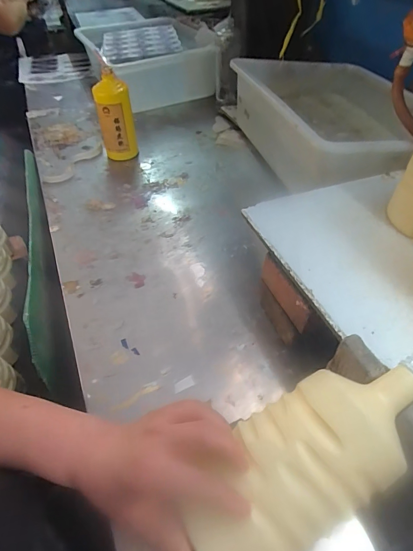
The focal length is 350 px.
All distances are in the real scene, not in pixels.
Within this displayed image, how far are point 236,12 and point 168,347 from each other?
2.680ft

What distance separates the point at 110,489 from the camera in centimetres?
27.9

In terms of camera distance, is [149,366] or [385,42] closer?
[149,366]

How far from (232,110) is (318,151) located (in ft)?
1.49

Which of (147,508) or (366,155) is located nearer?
(147,508)

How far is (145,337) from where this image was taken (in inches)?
20.68

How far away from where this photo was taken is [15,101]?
1223 mm

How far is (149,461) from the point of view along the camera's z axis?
0.903ft

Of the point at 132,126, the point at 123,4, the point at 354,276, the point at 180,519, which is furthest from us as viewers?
the point at 123,4

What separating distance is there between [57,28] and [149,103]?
0.52m

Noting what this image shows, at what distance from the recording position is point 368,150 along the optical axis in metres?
0.60

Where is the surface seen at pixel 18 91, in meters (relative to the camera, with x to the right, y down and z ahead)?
(-0.654, -0.639, 1.212)

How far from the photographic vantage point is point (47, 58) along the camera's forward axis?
1.22m

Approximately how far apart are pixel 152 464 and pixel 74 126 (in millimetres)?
930

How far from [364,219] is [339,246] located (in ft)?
0.28

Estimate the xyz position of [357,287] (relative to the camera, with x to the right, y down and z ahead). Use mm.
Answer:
(185, 15, 426)

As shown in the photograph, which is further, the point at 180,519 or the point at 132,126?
the point at 132,126

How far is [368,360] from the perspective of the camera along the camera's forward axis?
326 mm

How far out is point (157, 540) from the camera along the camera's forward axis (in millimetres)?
256

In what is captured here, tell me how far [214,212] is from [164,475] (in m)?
0.56

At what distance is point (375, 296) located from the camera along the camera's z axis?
0.42 metres

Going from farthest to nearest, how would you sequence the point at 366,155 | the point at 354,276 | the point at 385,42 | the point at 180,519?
the point at 385,42
the point at 366,155
the point at 354,276
the point at 180,519

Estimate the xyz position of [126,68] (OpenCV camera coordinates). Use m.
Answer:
(-0.203, -0.522, 0.880)
